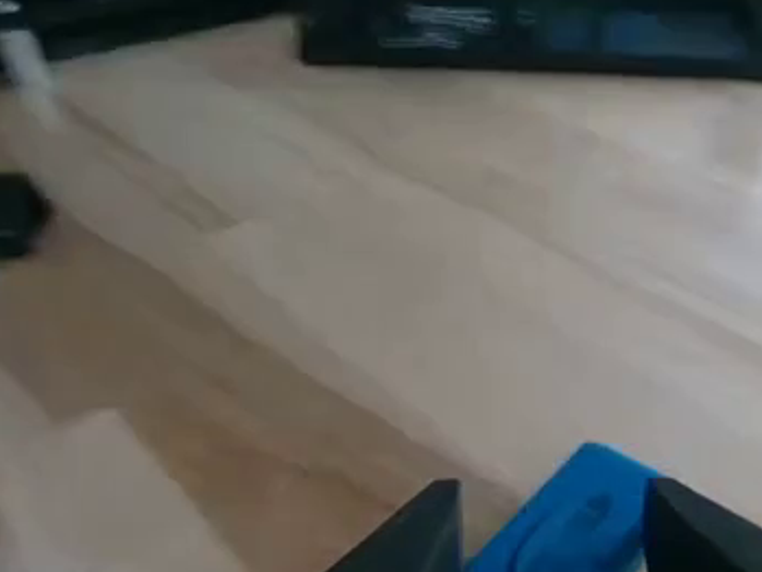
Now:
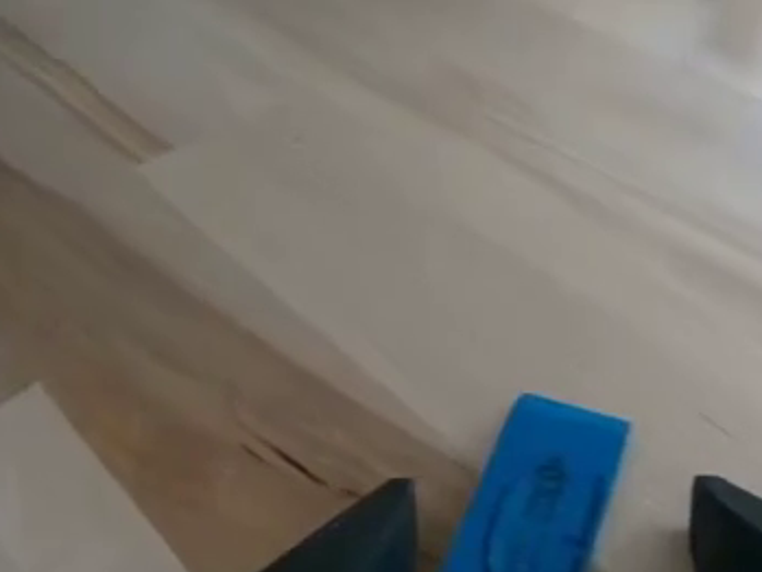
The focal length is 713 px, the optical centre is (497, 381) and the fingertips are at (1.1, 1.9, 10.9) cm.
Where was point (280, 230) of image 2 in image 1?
[335, 291]
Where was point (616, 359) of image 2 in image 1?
[650, 411]
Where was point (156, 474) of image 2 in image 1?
[217, 487]
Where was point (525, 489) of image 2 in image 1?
[567, 515]
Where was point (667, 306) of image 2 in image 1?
[695, 370]
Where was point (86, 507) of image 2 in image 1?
[149, 513]
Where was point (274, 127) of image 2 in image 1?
[330, 210]
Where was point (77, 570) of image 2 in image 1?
[134, 566]
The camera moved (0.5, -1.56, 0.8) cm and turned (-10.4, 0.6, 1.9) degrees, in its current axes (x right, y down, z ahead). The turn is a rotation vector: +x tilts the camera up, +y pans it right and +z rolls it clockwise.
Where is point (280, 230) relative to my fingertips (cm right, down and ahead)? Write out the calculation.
In image 1: (335, 291)
Lens distortion: small
With the camera's turn undone = (335, 291) rotated by (10.4, -0.6, -1.9) degrees = (315, 160)
Disparity in y = 160 - 230 = -70 px
Pixels from centre = 160 - 381 = -221 px
Depth = (focal length * move down - pixels from centre * move ahead) / disparity = (713 * (-1.56) - (-221) * 0.8) / (-70) = (-1112.28 - (-176.8)) / (-70) = -935.48 / (-70) = 13.4 cm
Right of the camera = (x - centre x) * depth / focal length = (280 - 497) * 13.4 / 713 = -4.1 cm
Down from the camera = (y - centre y) * depth / focal length = (230 - 381) * 13.4 / 713 = -2.8 cm
Offset = (right, down, depth) - fingertips = (-4.1, -2.8, 13.4) - (1.1, 1.9, 10.9) = (-5.2, -4.7, 2.5) cm
Between the fingers? no
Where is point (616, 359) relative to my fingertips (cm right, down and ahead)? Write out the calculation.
In image 1: (650, 411)
Lens distortion: small
With the camera's turn undone = (650, 411) rotated by (10.4, -0.6, -1.9) degrees = (642, 276)
Disparity in y = 276 - 359 = -83 px
Pixels from centre = 276 - 381 = -105 px
Depth = (focal length * move down - pixels from centre * move ahead) / disparity = (713 * (-1.56) - (-105) * 0.8) / (-83) = (-1112.28 - (-84)) / (-83) = -1028.28 / (-83) = 12.4 cm
Right of the camera = (x - centre x) * depth / focal length = (616 - 497) * 12.4 / 713 = 2.1 cm
Down from the camera = (y - centre y) * depth / focal length = (359 - 381) * 12.4 / 713 = -0.4 cm
Offset = (right, down, depth) - fingertips = (2.1, -0.4, 12.4) - (1.1, 1.9, 10.9) = (1.0, -2.3, 1.5) cm
Between the fingers? no
